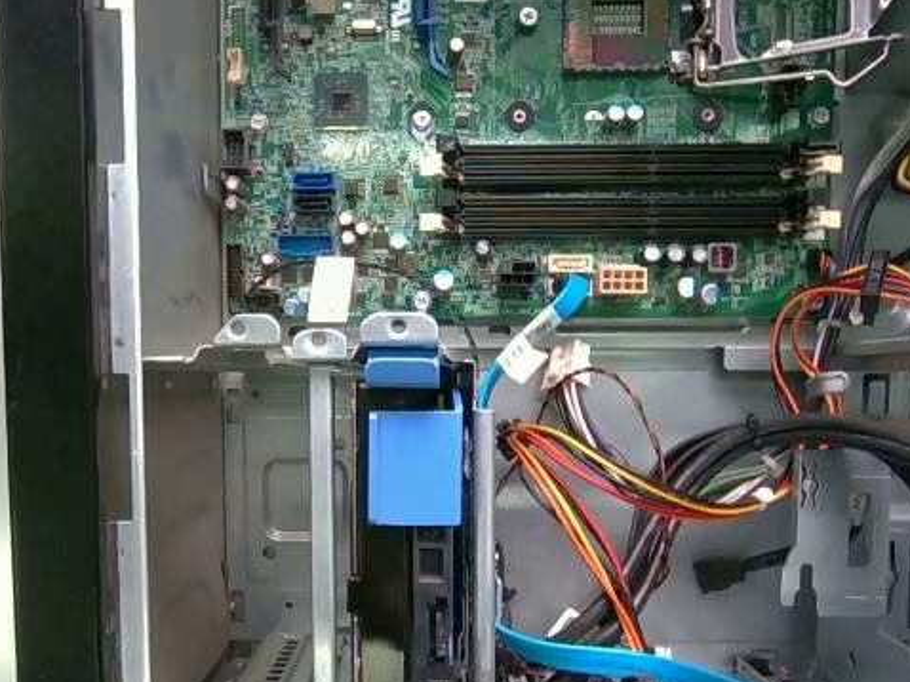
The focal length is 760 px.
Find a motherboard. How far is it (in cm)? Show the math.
Pixel: (482, 132)
Edge pixels: (223, 141), (829, 141)
Size in the image = 829 - 223 = 606 px
True size ≈ 23.8 cm
Depth = focal length × true size / size in the image = 760 × 23.8 / 606 = 29.8 cm
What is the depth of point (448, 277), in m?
0.30
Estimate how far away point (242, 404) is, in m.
0.33
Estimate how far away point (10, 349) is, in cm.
15.5
